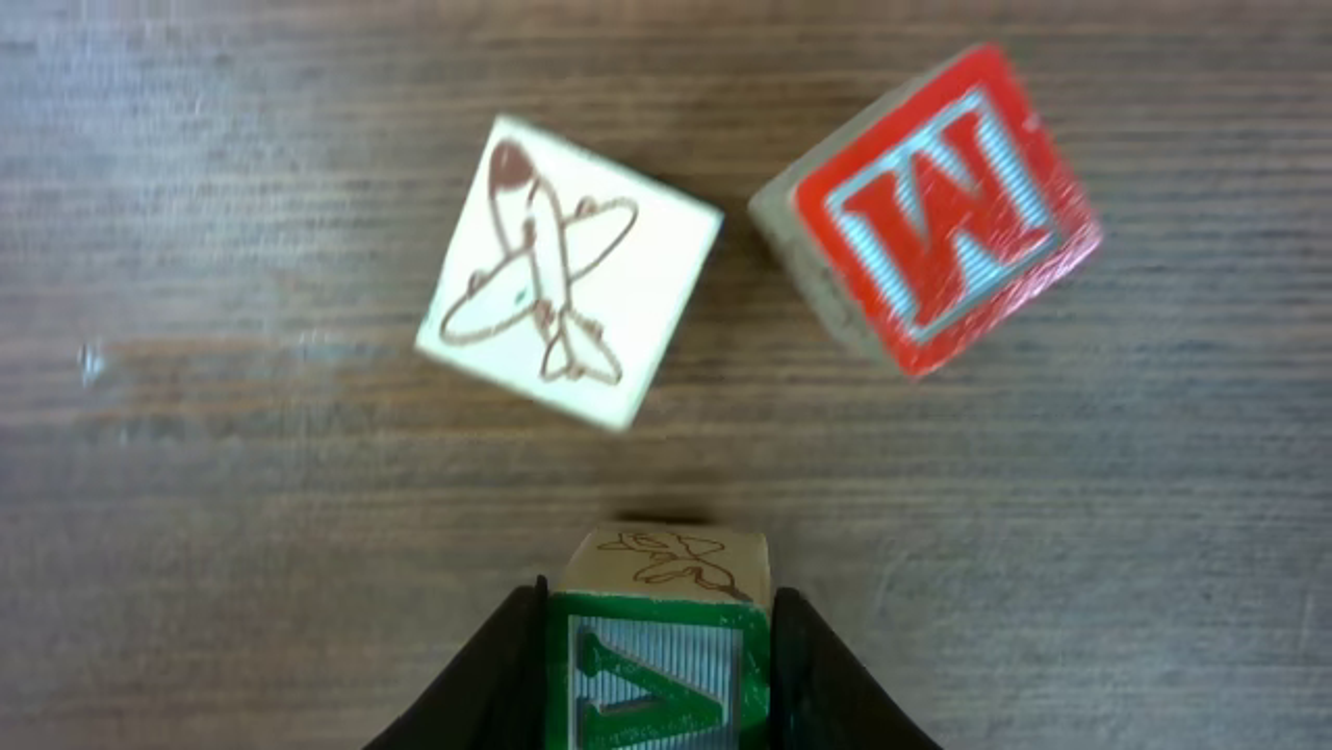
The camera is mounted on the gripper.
- What's the distance to the red letter block at pixel x=931, y=209 from the camera position in centimetres? No need to be exact. Don't use digits.
- Eight centimetres
- How far should the jaws open to grab the airplane block at pixel x=567, y=273 in centimetres? No need to be exact. Don't use digits.
- Three centimetres
- What's the distance to the green letter block at pixel x=662, y=628 from the camera position in centimetres? No need to be exact. Don't use digits.
- Nine centimetres
